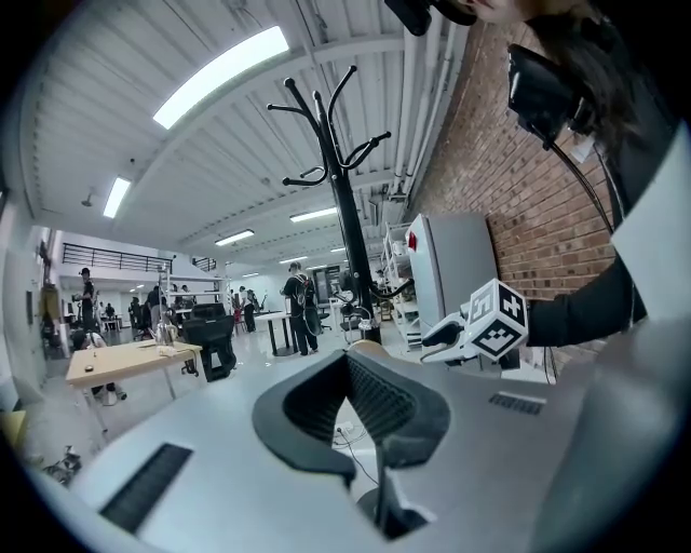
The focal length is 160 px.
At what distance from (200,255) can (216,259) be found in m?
0.503

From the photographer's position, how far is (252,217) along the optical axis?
2.872m

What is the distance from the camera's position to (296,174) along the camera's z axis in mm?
2246

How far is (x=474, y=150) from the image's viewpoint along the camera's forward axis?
2.930 ft

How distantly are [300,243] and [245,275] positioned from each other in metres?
1.862

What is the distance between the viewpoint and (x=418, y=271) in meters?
1.309

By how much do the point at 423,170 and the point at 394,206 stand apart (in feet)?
3.762

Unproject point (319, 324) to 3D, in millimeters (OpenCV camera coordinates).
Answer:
(-439, 830, 2668)

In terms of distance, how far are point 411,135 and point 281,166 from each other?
5.863 feet

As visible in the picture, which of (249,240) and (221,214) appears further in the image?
(249,240)

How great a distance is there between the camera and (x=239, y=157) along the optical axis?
5.287 ft

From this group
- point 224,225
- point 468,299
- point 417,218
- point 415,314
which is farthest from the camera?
point 224,225

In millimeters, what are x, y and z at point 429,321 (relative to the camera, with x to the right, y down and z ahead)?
(666, 363, 1182)

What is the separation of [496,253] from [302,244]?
13.321 feet

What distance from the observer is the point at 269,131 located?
1.381m

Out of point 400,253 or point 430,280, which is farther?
point 400,253

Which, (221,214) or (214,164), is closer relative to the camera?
(214,164)

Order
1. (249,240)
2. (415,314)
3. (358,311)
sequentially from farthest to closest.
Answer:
1. (249,240)
2. (415,314)
3. (358,311)

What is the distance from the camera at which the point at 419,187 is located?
2.328 metres

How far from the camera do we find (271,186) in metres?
2.396

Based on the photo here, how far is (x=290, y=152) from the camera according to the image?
178.5 cm

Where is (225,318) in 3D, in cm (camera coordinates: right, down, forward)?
(-122.9, 43.7, 142.3)

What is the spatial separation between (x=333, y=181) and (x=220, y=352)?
1977 mm
